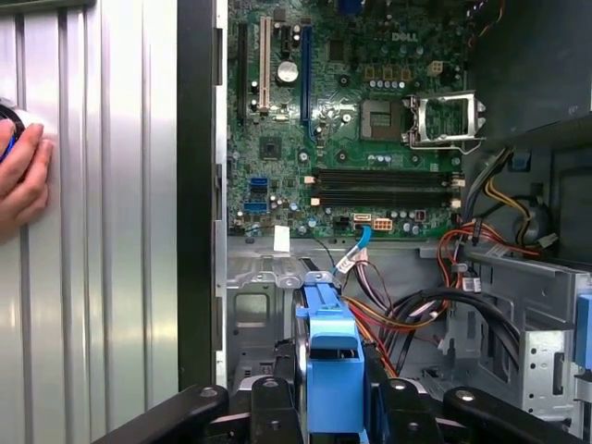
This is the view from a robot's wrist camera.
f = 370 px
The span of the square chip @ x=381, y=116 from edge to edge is 4.1cm.
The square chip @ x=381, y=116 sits 36.9cm from the camera.
